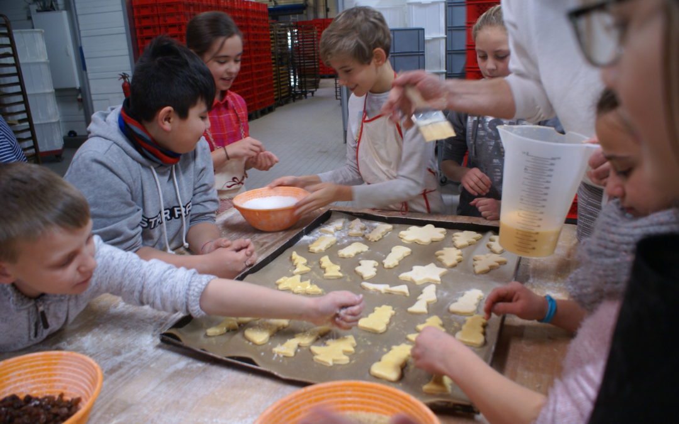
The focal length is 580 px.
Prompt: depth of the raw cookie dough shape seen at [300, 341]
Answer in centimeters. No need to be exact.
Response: 104 cm

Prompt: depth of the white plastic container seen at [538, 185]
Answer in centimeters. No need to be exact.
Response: 108 cm

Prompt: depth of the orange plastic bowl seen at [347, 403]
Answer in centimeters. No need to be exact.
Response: 78 cm

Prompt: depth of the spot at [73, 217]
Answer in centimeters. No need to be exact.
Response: 94 cm

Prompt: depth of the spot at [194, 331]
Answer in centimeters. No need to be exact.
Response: 107 cm

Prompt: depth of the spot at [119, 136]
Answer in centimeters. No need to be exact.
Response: 131 cm

